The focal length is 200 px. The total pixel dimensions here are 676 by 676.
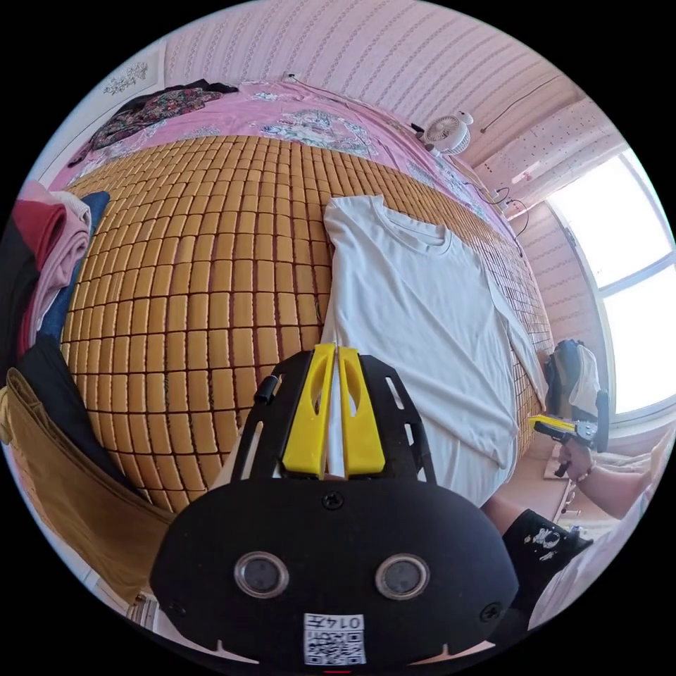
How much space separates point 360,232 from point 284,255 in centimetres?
12.2

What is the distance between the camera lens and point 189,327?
0.17 m

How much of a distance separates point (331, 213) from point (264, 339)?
206mm

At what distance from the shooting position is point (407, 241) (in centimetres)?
31.8

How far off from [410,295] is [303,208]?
0.21 m

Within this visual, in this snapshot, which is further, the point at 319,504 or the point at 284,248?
the point at 284,248

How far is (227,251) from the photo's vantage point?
0.653 feet

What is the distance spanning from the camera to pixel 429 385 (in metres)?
0.27

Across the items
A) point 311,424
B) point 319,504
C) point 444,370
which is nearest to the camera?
point 319,504

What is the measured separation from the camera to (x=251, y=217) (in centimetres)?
21.9

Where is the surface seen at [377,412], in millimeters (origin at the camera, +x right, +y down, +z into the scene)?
(15, 28, 79)

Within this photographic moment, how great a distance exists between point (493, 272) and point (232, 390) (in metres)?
0.71

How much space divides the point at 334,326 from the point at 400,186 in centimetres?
42.4

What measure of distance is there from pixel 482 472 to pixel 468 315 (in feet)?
1.05

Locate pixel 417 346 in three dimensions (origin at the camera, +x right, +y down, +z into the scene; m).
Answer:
(0.111, 0.002, 0.276)

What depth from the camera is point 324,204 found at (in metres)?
0.28

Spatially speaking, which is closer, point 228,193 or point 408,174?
point 228,193

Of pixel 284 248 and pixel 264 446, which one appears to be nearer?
pixel 264 446

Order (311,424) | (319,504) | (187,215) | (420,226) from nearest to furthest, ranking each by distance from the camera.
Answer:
(319,504)
(311,424)
(187,215)
(420,226)

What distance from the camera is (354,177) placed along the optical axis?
0.33 m

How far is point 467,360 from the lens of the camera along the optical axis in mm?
318

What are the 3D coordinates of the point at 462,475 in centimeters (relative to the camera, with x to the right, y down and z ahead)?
(21.2, 22.7, 26.3)

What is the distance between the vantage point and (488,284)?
0.41 m
